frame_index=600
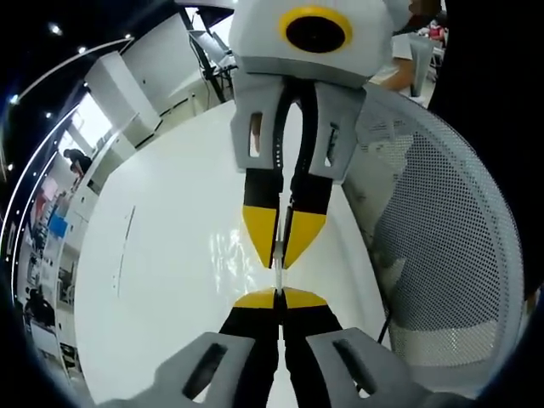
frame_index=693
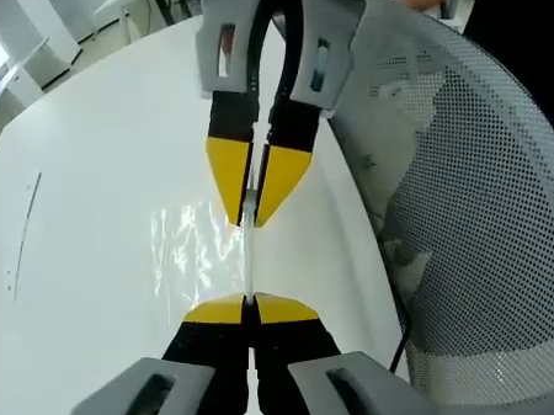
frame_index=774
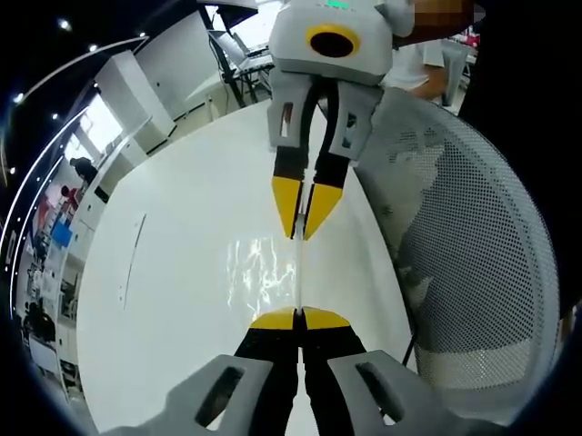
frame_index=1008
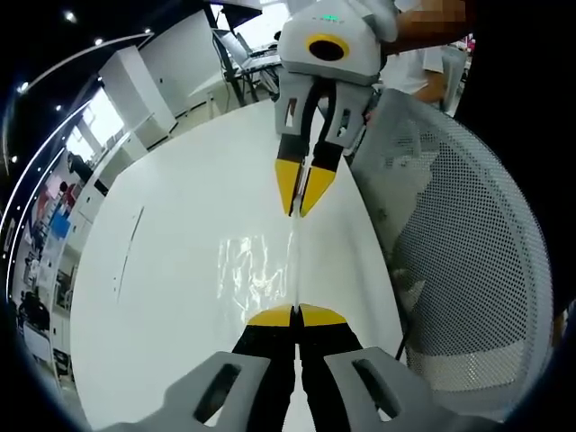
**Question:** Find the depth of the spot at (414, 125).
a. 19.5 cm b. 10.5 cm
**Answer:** a.

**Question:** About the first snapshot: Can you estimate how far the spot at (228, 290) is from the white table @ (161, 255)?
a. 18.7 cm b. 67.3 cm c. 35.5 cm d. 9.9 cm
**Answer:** a.

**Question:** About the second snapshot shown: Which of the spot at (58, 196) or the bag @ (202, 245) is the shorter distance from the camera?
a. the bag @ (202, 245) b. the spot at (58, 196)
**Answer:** a.

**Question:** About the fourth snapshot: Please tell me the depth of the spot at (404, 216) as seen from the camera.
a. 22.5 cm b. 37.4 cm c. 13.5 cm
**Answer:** a.

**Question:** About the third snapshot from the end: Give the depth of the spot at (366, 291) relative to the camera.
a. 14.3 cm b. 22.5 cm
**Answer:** b.

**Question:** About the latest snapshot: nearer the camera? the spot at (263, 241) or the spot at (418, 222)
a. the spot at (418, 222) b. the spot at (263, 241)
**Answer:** a.

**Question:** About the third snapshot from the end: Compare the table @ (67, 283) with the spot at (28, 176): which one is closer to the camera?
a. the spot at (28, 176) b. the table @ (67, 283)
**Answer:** b.

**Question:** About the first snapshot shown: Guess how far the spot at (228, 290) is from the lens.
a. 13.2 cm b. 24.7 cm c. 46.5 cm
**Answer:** b.

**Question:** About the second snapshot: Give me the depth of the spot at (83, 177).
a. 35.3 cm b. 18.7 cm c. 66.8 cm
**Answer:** a.

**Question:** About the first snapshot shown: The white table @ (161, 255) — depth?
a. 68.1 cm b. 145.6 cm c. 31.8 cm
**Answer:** c.

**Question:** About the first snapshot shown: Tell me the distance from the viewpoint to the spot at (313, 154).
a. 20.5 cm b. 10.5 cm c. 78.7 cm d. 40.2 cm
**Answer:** b.

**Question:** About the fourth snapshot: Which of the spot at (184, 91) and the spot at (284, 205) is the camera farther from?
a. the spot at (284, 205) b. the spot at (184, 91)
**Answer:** b.

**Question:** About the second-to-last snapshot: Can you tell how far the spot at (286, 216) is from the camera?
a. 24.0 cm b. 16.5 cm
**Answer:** b.

